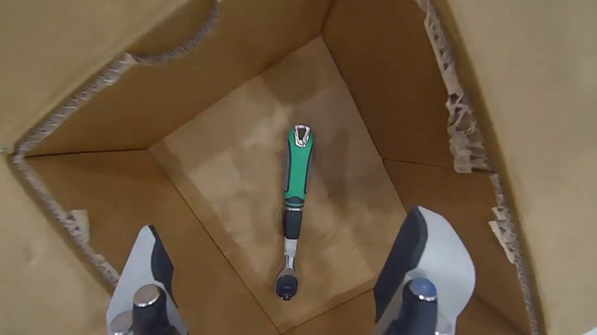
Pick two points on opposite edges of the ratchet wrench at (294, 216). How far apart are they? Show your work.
True size: about 20.0 cm
Edge pixels: (287, 300), (302, 123)
Size in pixels = sqrt((302 - 287)^2 + (300 - 123)^2) = 178 px
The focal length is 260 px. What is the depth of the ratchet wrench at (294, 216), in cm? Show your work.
Distance = focal length * true size / size in pixels = 260 * 20.0 / 178 = 29.2 cm
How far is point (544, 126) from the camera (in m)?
0.125
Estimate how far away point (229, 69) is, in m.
0.203
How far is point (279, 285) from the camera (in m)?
0.298
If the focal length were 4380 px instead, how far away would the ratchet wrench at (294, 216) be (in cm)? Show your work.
Distance = focal length * true size / size in pixels = 4380 * 20.0 / 178 = 492.1 cm
